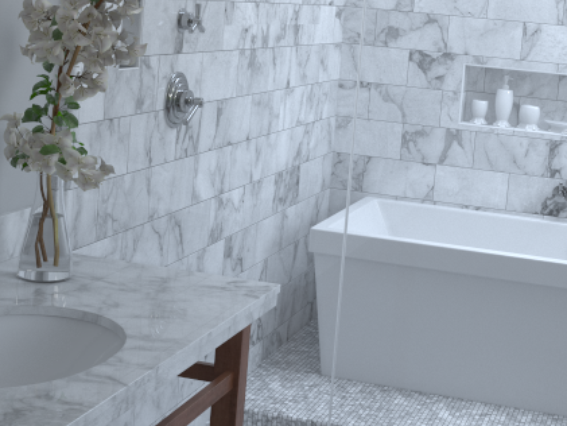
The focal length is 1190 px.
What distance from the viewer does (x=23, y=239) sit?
2.68m

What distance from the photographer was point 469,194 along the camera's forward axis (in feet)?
21.7

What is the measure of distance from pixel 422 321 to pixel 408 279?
0.21 m

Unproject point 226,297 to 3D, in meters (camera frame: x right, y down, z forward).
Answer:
(-0.12, 0.18, 2.66)

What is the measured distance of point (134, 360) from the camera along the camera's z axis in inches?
86.1

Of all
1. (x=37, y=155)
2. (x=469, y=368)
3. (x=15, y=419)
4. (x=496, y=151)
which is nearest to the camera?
(x=15, y=419)

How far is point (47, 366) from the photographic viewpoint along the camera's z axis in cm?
243

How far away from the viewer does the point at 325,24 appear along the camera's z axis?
7.00 m

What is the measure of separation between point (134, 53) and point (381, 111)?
4.50 meters

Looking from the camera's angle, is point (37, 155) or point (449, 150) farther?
point (449, 150)

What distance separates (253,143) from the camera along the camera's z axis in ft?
20.6

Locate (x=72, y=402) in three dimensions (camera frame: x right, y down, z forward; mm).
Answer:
(-334, 297, 1964)

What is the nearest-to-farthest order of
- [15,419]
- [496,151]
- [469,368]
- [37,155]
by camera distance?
[15,419], [37,155], [469,368], [496,151]

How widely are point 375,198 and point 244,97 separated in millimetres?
1044

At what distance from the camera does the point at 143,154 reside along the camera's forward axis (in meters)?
5.75

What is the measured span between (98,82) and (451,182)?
4.28m

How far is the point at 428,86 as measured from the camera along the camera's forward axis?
6.87 metres

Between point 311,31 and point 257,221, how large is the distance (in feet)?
4.19

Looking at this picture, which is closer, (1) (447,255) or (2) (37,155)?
(2) (37,155)

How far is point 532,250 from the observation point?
6.40m

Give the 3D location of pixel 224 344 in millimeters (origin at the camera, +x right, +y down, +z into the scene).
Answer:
(-129, 289, 2709)

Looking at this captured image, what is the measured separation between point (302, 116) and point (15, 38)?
400cm
